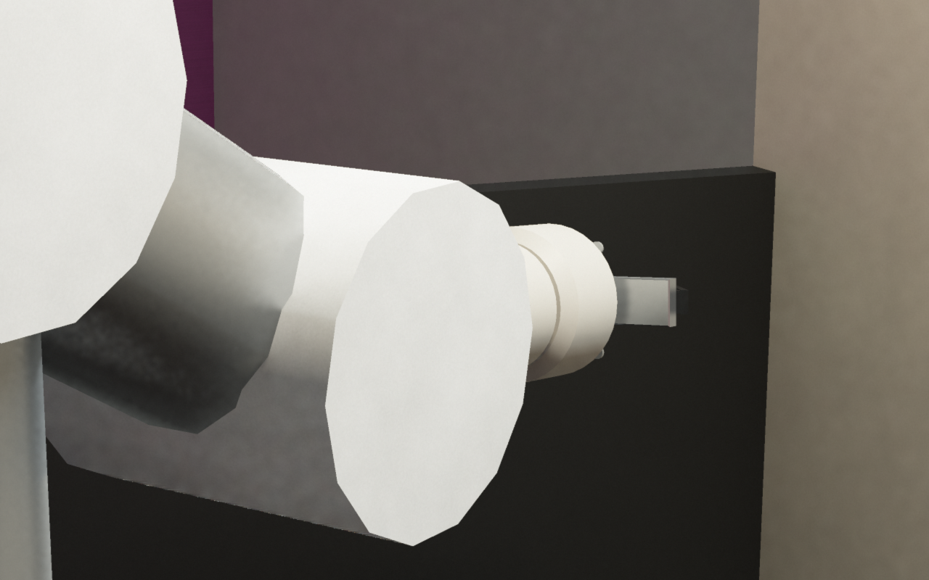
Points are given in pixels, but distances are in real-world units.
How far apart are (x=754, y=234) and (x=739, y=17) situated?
270.7 cm

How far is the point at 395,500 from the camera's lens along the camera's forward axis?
62.9cm

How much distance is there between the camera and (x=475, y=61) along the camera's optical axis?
4.120 m

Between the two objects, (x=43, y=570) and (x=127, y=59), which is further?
(x=43, y=570)

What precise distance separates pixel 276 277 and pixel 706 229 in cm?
44.3

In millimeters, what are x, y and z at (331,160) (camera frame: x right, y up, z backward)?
(-271, 263, -4447)

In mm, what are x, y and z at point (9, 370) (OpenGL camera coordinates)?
(-108, -19, -521)

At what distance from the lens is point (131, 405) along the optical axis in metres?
0.610

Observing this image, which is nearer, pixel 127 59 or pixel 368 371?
pixel 127 59

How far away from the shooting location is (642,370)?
101.1cm

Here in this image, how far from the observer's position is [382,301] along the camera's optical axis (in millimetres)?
611

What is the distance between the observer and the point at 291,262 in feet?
1.987

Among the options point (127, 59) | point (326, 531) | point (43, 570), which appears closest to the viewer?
point (127, 59)

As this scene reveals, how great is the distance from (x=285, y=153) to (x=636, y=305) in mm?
3785

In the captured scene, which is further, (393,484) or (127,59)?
(393,484)

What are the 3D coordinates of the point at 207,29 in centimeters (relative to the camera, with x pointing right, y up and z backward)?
(-54.6, 55.3, -463.9)

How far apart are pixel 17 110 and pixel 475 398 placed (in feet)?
0.699

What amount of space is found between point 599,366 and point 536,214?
0.080m

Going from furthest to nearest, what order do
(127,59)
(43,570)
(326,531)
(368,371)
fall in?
(326,531)
(368,371)
(43,570)
(127,59)

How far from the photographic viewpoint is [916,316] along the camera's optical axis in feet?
3.044

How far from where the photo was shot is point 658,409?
101.8cm

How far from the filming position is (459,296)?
0.644 meters

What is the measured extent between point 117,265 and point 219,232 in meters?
0.059
